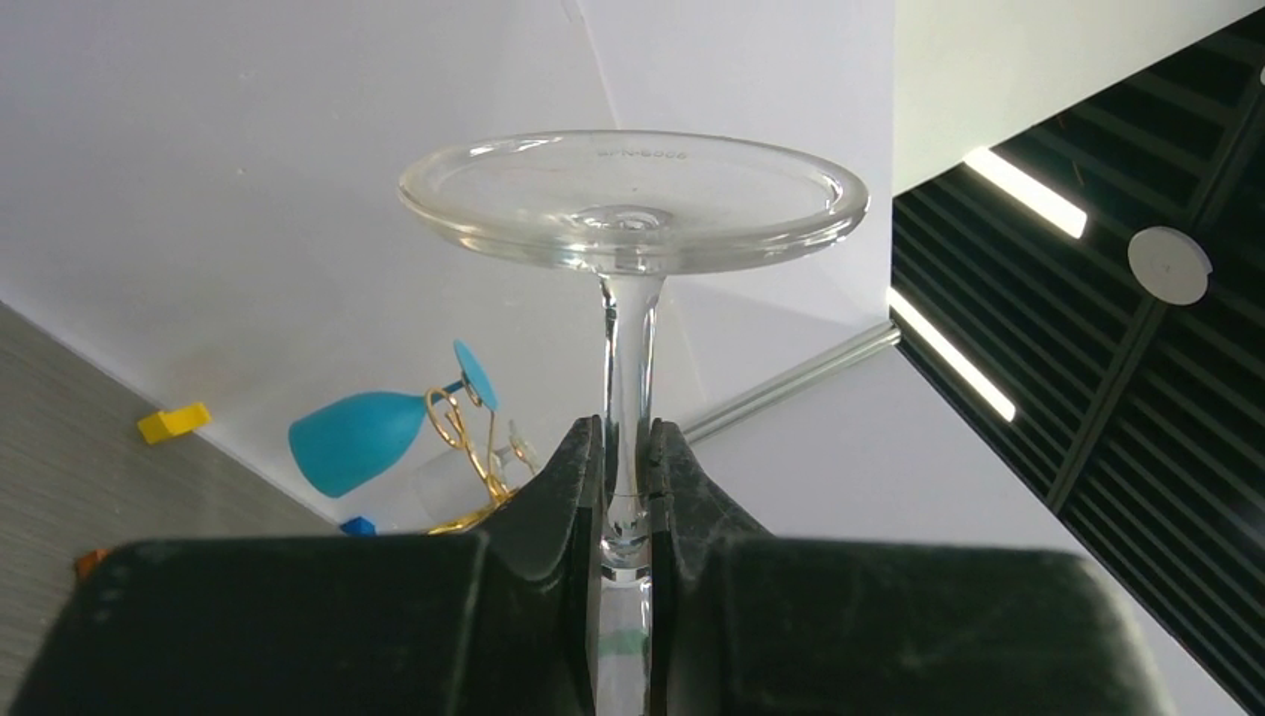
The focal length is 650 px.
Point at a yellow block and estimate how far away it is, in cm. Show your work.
Position in the image: (182, 421)
Edges: (142, 432), (207, 410)
Span in pixels = sqrt((207 - 142)**2 + (432 - 410)**2) = 69 px
Real span ~ 7.0 cm
Depth = focal length * real span / span in pixels = 650 * 7.0 / 69 = 65.9 cm
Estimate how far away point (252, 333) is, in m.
0.70
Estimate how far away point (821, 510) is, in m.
1.00
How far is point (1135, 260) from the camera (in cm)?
174.5
